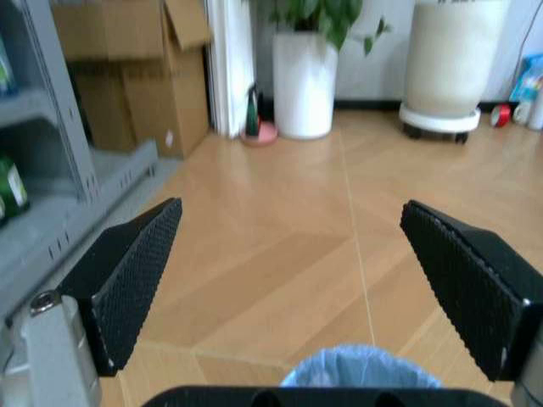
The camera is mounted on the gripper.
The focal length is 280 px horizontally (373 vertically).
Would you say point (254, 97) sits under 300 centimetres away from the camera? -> yes
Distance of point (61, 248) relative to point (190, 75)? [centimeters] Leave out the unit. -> 86
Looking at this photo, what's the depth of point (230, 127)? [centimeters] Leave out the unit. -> 155
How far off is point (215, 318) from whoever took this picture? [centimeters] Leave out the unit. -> 67
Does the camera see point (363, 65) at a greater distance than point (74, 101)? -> yes
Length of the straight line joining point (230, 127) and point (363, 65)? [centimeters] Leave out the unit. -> 98
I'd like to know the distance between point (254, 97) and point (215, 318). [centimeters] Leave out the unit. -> 100
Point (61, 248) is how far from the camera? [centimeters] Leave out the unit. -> 76
